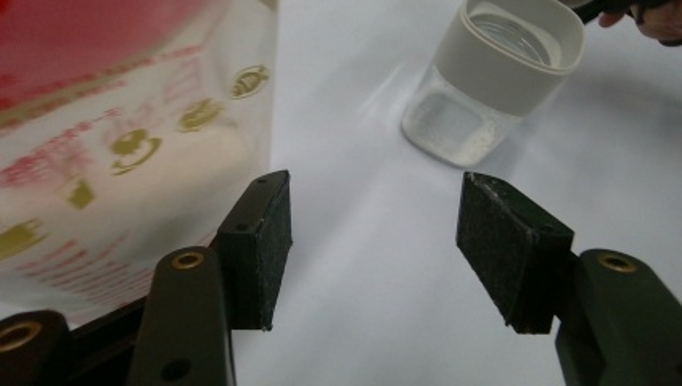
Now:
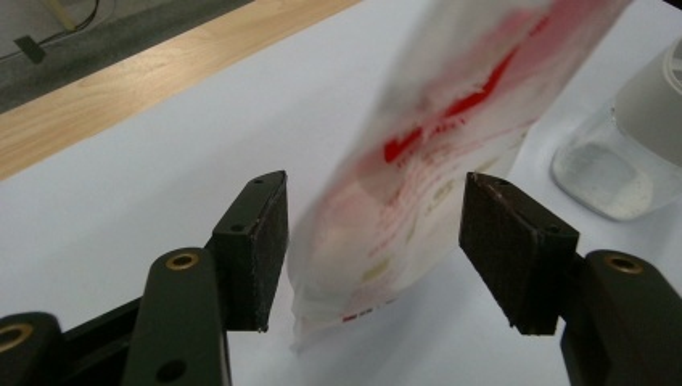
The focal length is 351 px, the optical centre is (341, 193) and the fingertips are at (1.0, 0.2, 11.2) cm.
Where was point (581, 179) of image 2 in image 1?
[429, 131]
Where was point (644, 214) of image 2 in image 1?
[482, 158]
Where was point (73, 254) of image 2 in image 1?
out of view
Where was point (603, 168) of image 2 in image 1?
[451, 119]
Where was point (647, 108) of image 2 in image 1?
[458, 56]
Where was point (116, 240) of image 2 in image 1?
out of view
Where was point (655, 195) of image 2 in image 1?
[493, 140]
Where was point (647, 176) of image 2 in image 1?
[489, 122]
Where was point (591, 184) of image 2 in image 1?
[438, 135]
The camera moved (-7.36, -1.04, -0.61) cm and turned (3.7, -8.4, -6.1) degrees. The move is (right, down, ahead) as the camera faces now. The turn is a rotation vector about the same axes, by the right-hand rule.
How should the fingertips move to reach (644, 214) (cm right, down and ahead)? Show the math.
Same point in image 1: (482, 158)
Lens distortion: small
Without the rotation = (482, 158) rotated by (-3.7, 8.4, 6.1) degrees = (547, 198)
Shift in x = 547 - 644 = -97 px
Pixels from centre = 547 - 341 = 206 px
Depth = (focal length · move right - pixels from centre · move ahead) / shift = (351 · (-7.36) - 206 · (-0.61)) / (-97) = (-2583.36 - (-125.66)) / (-97) = -2457.7 / (-97) = 25.3 cm
Right of the camera ≈ 22.1 cm
Down from the camera ≈ 1.6 cm
From the fingertips = (right, down, depth) - fingertips = (22.1, 1.6, 25.3) - (1.0, 0.2, 11.2) = (21.1, 1.4, 14.1) cm
Between the fingers? no
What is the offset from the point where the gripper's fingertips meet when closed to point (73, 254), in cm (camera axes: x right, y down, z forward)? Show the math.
Same point in image 1: out of view, so can't triangulate
Depth by eye ≈ 20.7 cm
Right of the camera ≈ -16.0 cm
Down from the camera ≈ 3.7 cm
From the fingertips = (right, down, depth) - fingertips = (-16.0, 3.7, 20.7) - (1.0, 0.2, 11.2) = (-17.0, 3.5, 9.5) cm
Between the fingers? no
